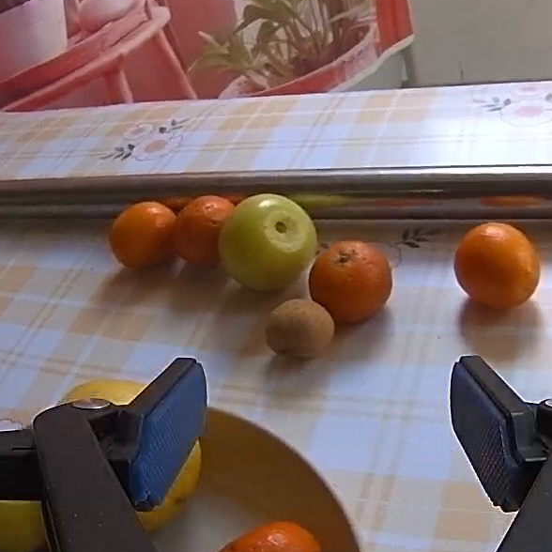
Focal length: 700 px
Real dimensions only: which is smaller, the small brown round fruit near (300, 328) or the green apple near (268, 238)?
Answer: small brown round fruit
which direction does the orange near (498, 268) need to be dragged to reach the green apple, right or left?
Answer: left
Compared with the small brown round fruit near (300, 328), is the green apple down or up in the picture?
Answer: up
Find the orange near (498, 268) in the image. Is the small brown round fruit near (300, 328) to the right or left of it?
Answer: left
